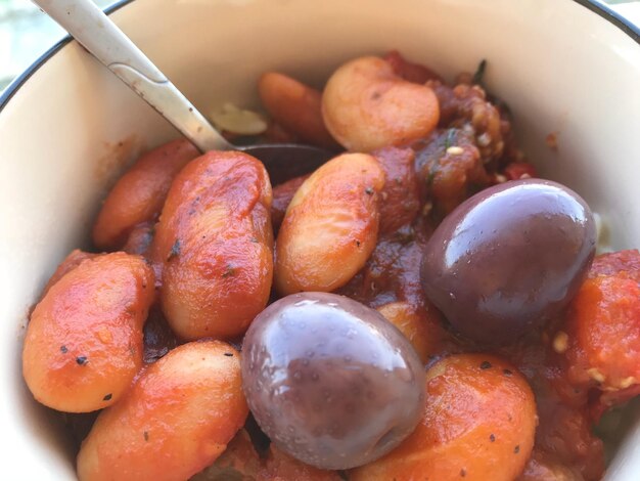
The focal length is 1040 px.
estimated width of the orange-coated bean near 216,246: 1.7 centimetres
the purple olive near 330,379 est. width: 2.1 centimetres
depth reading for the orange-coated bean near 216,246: 14.9 centimetres
